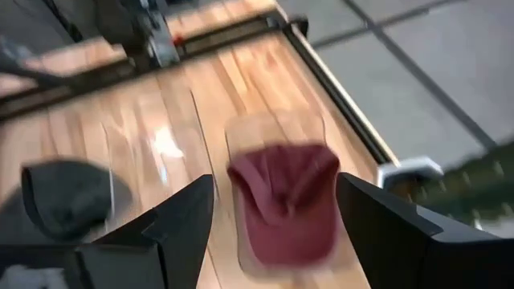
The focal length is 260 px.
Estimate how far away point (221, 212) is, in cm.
49.1
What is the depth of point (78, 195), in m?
0.49
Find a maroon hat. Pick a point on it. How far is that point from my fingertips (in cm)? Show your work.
Where the fingertips would meet: pixel (280, 188), depth ≈ 10.9 cm
Maroon hat: pixel (283, 175), depth ≈ 47.0 cm
Forward = object depth - fingertip depth = 47.0 - 10.9 = 36.1 cm
Right of the fingertips ≈ 3.9 cm
Down from the fingertips ≈ 3.8 cm
Straight-line distance = √(forward² + right² + down²) = √(36.1² + 3.9² + 3.8²) = 36.5 cm
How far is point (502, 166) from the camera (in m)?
0.21
